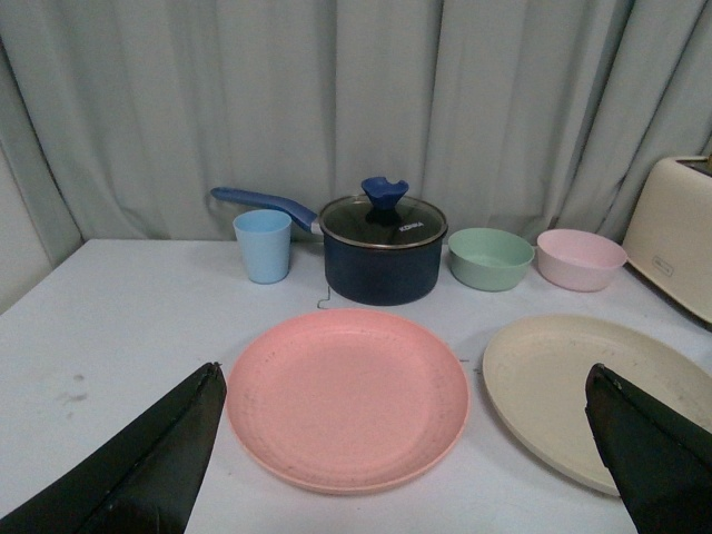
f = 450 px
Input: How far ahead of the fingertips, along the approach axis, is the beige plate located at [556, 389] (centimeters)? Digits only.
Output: 24.6
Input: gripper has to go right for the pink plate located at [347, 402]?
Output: Nope.
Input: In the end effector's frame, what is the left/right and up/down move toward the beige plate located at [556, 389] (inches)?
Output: right 7.6; down 9.9
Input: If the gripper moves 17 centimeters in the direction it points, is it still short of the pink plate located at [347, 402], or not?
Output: Yep.
